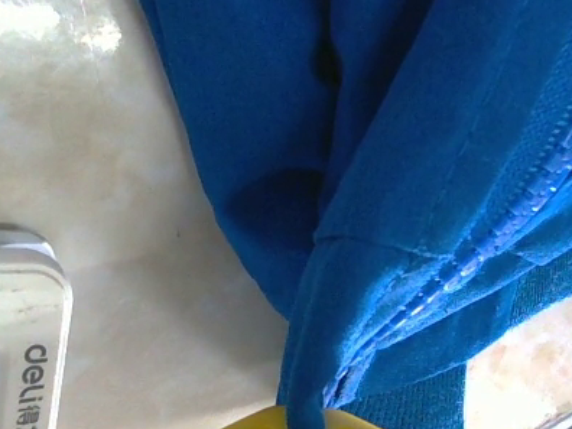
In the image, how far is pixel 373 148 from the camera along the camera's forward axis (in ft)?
0.29

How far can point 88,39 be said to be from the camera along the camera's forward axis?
9.1 centimetres

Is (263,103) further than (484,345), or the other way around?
(484,345)

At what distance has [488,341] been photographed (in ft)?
0.53

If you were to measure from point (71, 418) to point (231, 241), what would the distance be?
4.5 centimetres

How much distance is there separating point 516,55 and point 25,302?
0.258 ft

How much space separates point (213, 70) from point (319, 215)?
0.110 ft

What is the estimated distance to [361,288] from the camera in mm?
84

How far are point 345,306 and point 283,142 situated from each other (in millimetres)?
35

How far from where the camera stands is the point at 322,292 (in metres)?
0.09

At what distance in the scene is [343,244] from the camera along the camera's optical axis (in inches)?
3.45

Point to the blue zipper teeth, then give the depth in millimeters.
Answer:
(568,127), 85 millimeters

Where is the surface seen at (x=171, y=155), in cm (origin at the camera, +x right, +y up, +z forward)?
(-2.1, 1.1, 10.5)

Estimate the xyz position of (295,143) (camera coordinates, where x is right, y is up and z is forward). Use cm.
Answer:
(0.2, 1.3, 10.6)

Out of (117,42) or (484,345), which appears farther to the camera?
(484,345)

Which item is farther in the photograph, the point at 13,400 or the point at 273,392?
the point at 273,392

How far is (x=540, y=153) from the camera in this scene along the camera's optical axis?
0.278 ft

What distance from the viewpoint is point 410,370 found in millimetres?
146
